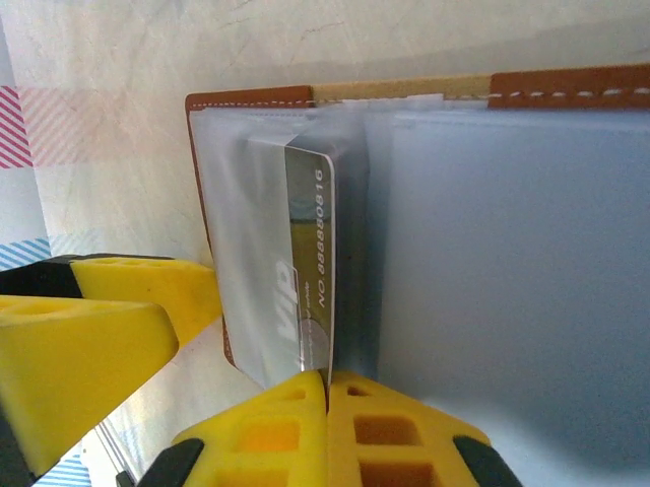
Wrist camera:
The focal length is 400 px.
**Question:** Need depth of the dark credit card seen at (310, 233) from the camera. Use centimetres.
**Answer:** Approx. 8.6 centimetres

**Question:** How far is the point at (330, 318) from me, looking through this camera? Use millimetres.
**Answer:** Approx. 88 millimetres

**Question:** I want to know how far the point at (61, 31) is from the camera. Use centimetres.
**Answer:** Approx. 24.3 centimetres

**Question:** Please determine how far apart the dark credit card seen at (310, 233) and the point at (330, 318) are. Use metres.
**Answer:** Approx. 0.019 metres

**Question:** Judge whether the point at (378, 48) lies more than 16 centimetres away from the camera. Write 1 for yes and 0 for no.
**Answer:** 0

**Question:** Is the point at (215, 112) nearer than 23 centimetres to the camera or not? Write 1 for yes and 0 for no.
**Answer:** 1

